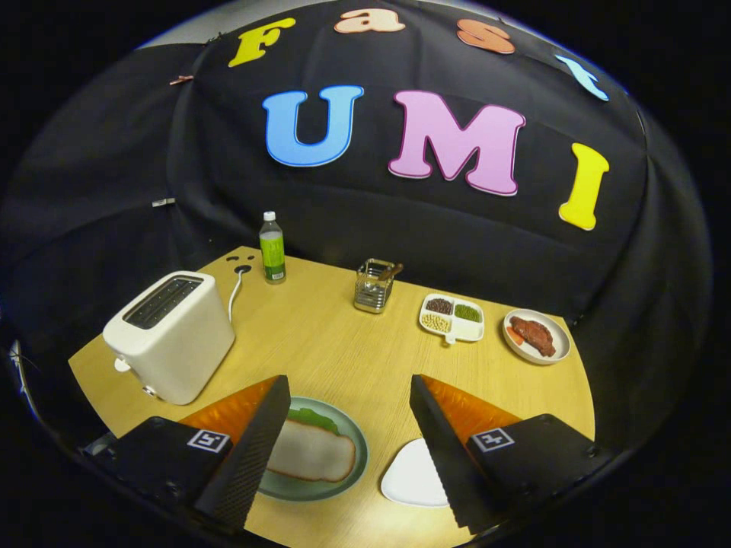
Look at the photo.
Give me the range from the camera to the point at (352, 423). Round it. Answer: About 0.27m from the camera.
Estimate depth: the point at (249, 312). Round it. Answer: Depth: 0.51m.
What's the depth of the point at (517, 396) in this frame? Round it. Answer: The depth is 0.33m.
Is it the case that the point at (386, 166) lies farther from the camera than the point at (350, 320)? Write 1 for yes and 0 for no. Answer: 1
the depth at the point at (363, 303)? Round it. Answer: 0.53m or so.
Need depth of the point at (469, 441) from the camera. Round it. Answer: Estimated at 0.07m.
